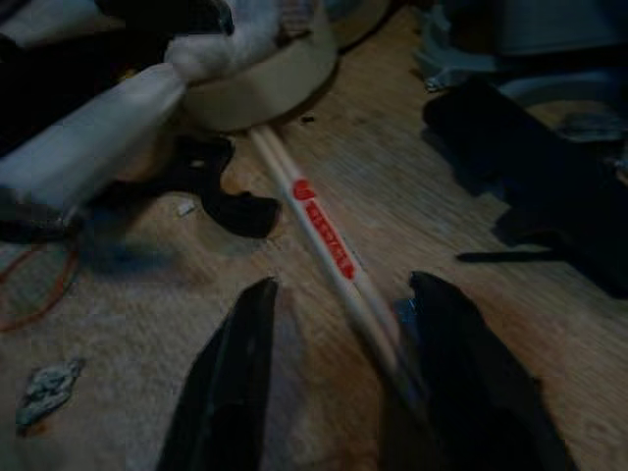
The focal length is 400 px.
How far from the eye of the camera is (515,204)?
113mm

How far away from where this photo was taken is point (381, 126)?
0.495 feet

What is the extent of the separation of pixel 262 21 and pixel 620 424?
0.17 metres

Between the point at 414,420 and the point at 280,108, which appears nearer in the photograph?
the point at 414,420

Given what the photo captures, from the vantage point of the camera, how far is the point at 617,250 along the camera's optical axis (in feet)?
0.31

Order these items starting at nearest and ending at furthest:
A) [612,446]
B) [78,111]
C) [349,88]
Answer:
[612,446] → [78,111] → [349,88]

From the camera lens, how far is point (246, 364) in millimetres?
76

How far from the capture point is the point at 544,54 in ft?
0.43

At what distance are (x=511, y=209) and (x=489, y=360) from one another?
0.06 metres

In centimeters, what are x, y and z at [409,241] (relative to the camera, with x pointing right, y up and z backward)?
(2.9, -0.3, -12.0)

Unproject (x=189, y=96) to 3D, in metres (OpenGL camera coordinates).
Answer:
(-0.049, 0.054, -0.157)

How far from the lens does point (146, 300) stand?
0.431 ft

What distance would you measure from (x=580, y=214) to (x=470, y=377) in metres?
0.06

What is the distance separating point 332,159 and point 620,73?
0.10m

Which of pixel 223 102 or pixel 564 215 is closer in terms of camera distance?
pixel 564 215

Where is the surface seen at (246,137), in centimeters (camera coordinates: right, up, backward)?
(-2.7, 3.9, -16.5)

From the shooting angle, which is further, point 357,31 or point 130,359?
point 357,31

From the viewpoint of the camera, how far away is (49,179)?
0.341 ft

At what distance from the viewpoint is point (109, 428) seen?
4.29 inches

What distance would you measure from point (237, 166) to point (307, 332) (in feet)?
0.25

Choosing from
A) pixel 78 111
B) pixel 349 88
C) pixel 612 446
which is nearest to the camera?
pixel 612 446

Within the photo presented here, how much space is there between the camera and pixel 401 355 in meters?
0.10

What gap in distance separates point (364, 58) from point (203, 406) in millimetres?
159
